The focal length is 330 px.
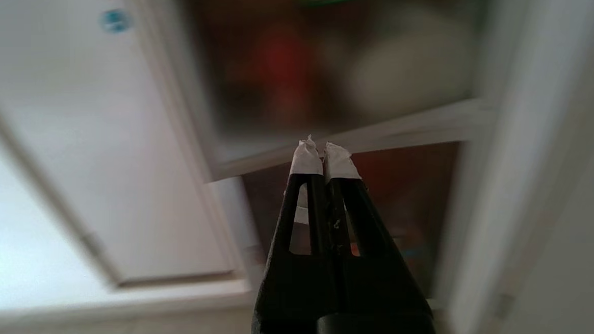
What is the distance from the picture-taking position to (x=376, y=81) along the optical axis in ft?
2.339

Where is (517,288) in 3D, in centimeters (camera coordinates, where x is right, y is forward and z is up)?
(54.3, 81.0, -29.8)

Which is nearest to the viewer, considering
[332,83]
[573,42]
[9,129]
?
[573,42]

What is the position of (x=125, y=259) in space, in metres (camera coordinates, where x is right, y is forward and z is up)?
(-0.700, 1.343, -0.377)

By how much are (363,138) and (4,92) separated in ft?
3.263

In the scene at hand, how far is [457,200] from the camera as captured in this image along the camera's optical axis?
0.866m

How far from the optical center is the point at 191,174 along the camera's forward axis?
1083 mm

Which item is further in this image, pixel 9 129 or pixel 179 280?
pixel 179 280

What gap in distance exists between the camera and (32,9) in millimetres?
791

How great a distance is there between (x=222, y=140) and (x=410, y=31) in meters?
0.465

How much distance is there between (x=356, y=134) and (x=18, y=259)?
4.635 feet

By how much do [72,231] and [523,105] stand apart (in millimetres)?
1435

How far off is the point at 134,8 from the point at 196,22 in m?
0.272

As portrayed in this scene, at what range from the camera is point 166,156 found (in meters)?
1.043

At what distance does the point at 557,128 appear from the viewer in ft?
1.875

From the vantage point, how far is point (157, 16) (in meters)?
0.593

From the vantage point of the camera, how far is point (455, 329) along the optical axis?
3.842 ft

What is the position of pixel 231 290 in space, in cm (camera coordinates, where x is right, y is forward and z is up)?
(-28.2, 142.2, -53.3)

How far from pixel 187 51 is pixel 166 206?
69.0cm

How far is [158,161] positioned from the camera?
3.458 ft

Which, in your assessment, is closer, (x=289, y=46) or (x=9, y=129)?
(x=289, y=46)

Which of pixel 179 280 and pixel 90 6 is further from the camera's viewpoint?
pixel 179 280

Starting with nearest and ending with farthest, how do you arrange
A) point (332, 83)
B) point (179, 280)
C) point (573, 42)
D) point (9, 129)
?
point (573, 42)
point (332, 83)
point (9, 129)
point (179, 280)
